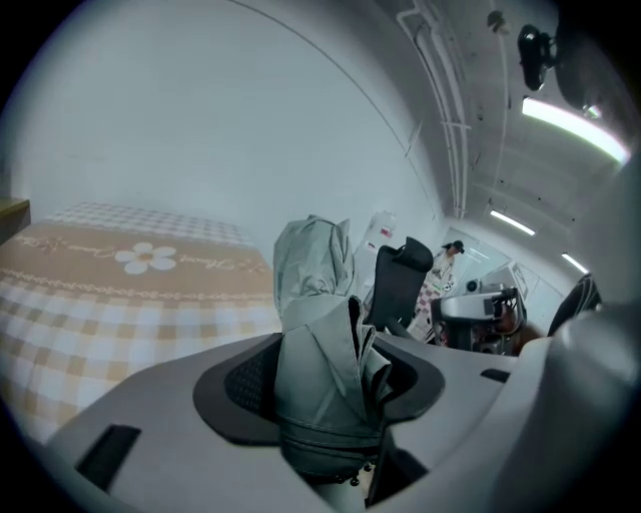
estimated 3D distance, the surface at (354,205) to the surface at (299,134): 0.827 m
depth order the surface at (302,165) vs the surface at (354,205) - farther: the surface at (354,205)
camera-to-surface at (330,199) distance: 1.250 m
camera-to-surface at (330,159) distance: 1.071 m
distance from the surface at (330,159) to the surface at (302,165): 0.251 m
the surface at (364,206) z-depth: 1.550 m
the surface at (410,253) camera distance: 0.818 m
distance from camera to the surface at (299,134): 0.855 m
